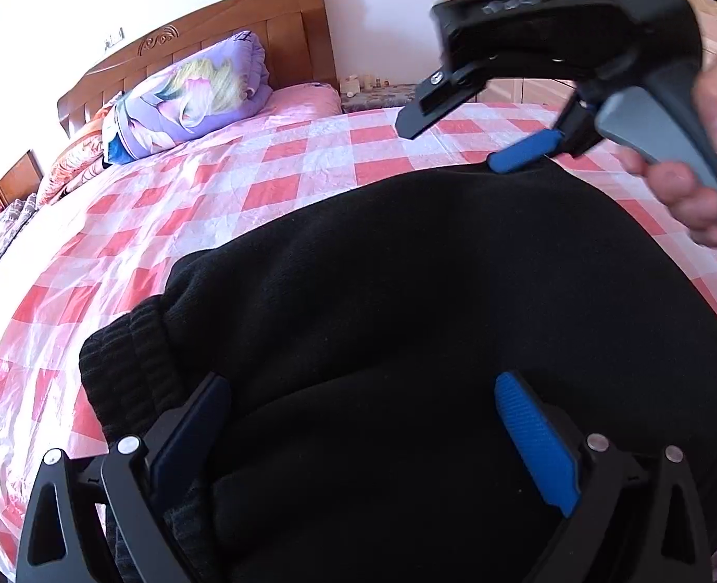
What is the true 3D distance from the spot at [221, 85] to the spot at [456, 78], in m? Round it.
Around 1.09 m, point to point.
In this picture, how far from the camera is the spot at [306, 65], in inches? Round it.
That's 51 in.
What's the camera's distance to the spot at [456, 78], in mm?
Close to 120 mm.
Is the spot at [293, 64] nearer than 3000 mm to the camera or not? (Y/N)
Y.
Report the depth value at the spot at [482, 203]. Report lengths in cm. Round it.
16 cm, roughly.
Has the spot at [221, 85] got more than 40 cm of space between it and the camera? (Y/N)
Y.
